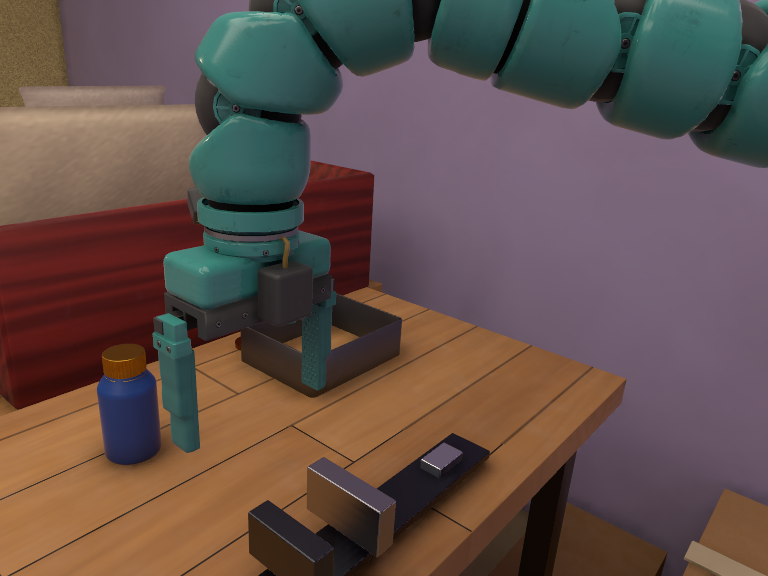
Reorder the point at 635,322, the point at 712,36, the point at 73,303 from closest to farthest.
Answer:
the point at 712,36
the point at 73,303
the point at 635,322

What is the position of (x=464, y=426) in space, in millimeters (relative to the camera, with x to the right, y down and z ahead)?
(117, 200, 874)

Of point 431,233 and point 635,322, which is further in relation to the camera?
point 431,233

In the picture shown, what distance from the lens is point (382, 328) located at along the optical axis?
1.01 m

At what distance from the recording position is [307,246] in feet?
1.40

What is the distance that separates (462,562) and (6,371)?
0.76m

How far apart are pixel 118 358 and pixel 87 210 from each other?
2.138 ft

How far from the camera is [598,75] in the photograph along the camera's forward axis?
33.8 cm

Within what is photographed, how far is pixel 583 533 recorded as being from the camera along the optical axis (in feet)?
5.15

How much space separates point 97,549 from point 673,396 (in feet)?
4.30

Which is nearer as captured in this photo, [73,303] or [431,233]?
[73,303]

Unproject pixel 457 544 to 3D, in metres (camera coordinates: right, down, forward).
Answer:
(0.080, 0.279, 0.657)

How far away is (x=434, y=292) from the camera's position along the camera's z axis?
6.133ft

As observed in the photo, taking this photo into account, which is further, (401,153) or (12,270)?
(401,153)

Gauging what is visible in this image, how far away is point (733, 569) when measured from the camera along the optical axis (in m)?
1.15

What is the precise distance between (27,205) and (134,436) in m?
0.66

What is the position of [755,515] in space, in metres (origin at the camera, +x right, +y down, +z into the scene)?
(0.808, 0.495, 1.314)

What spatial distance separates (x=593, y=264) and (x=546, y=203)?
7.74 inches

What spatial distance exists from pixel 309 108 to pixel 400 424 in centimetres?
59.7

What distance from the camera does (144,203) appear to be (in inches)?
52.51

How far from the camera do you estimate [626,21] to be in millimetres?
330

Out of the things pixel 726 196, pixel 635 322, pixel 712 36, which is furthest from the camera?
pixel 635 322

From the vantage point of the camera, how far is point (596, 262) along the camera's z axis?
59.62 inches
